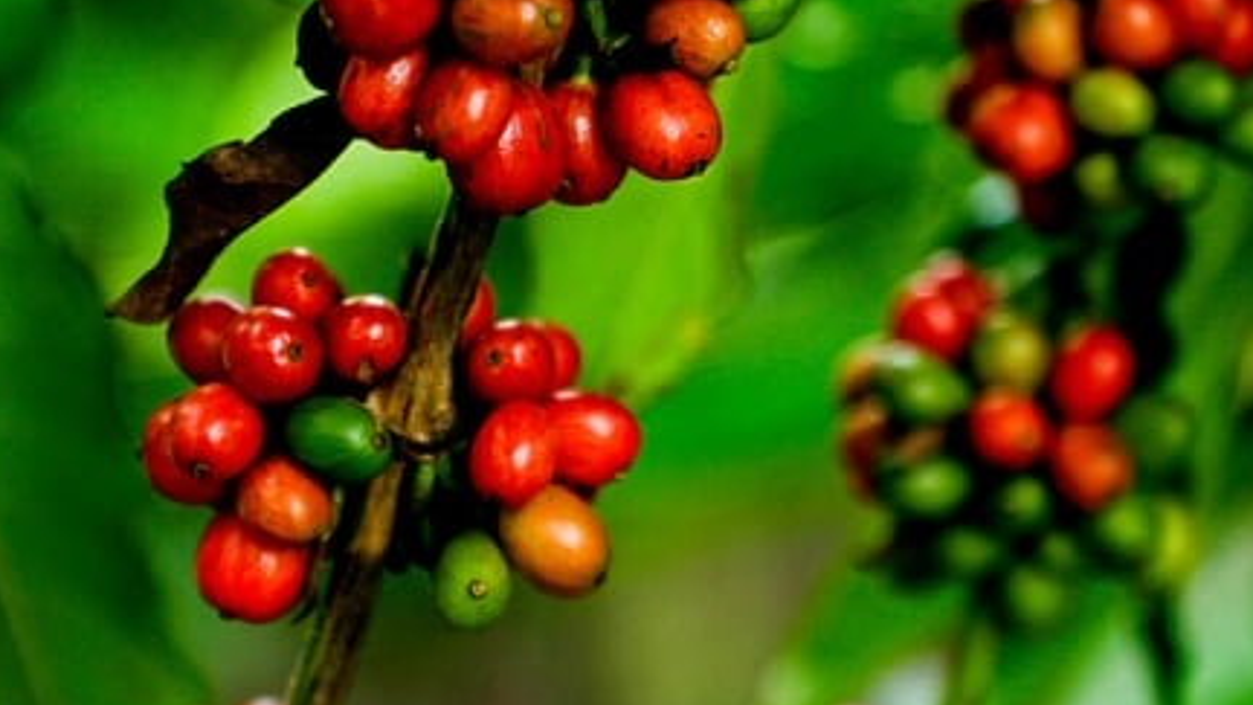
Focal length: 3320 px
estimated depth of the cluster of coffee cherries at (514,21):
38.4 cm.
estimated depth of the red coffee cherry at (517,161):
38.4 cm.
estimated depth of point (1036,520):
56.1 cm.
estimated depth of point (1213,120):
53.7 cm.
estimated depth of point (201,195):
38.9 cm.
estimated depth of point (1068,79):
54.1 cm.
